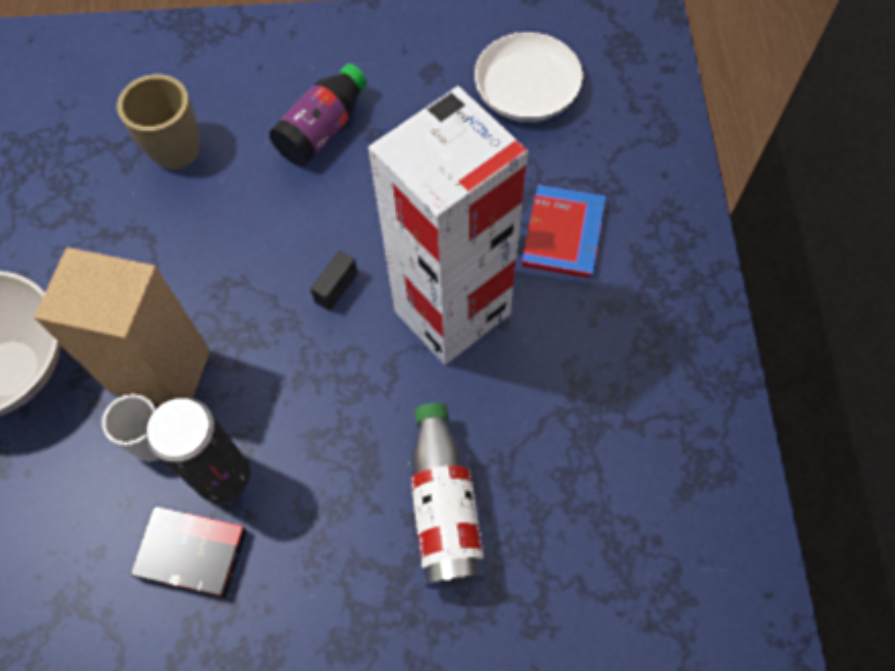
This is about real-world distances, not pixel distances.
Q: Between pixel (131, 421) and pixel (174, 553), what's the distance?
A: approx. 13 cm
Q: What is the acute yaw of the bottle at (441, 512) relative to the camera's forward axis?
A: approx. 6°
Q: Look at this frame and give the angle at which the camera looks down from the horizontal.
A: approx. 64°
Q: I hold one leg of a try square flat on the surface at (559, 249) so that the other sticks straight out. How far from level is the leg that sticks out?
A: approx. 90°
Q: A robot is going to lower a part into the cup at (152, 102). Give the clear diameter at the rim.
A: approx. 6 cm
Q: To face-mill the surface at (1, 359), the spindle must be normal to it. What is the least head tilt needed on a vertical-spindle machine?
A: approx. 0°
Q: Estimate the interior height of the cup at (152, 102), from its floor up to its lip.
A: approx. 7 cm
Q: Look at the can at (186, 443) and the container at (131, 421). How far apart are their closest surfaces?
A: approx. 3 cm
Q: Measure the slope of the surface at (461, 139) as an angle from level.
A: approx. 0°
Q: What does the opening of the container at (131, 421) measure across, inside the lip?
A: approx. 4 cm
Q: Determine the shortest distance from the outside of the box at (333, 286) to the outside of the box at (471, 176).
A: approx. 5 cm
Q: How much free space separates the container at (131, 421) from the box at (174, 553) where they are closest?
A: approx. 5 cm
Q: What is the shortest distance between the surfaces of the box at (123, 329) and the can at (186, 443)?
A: approx. 5 cm
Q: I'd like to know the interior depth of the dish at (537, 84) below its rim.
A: approx. 2 cm
